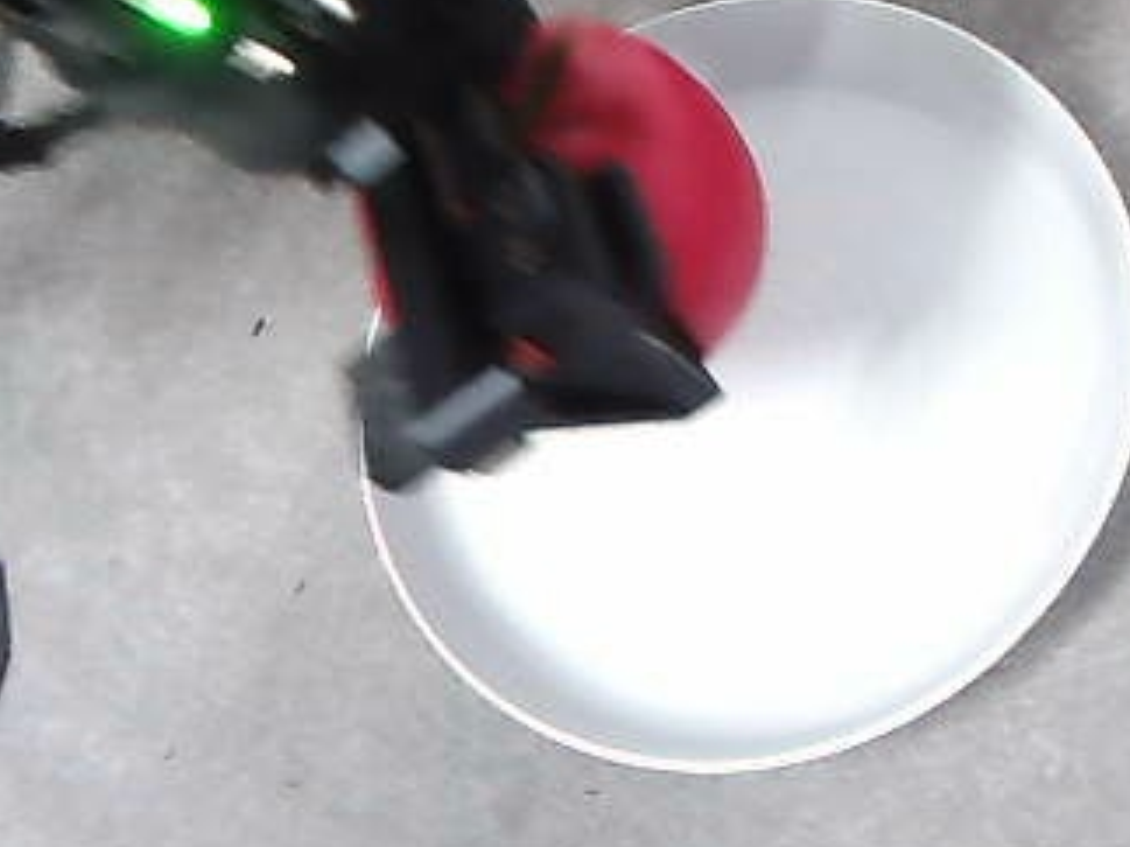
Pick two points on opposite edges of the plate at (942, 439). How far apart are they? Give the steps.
Actual span ~ 18.0 cm
Edges: (588, 753), (1005, 56)
Span in pixels = sqrt((1005 - 588)**2 + (753 - 56)**2) = 812 px
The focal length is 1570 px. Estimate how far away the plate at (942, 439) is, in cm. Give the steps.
Distance from the camera = focal length * actual span / span in pixels = 1570 * 18.0 / 812 = 34.8 cm
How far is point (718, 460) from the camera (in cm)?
36.0
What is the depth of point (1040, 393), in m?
0.334
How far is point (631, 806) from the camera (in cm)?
33.8
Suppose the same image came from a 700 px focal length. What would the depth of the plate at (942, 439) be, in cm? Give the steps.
Distance from the camera = focal length * actual span / span in pixels = 700 * 18.0 / 812 = 15.5 cm
